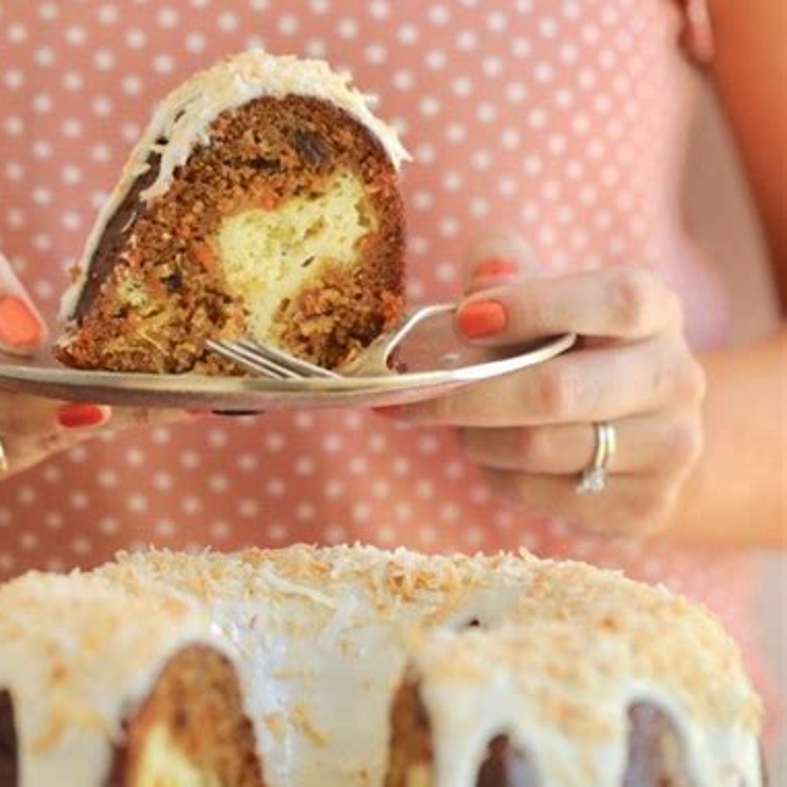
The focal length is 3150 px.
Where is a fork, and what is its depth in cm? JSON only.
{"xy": [308, 368], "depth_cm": 95.4}
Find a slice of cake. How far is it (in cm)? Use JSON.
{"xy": [244, 228], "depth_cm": 103.7}
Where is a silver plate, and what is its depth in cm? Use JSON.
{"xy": [191, 391], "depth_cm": 91.3}
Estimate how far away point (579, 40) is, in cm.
133.2
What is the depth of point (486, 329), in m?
1.015
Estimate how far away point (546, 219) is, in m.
1.324
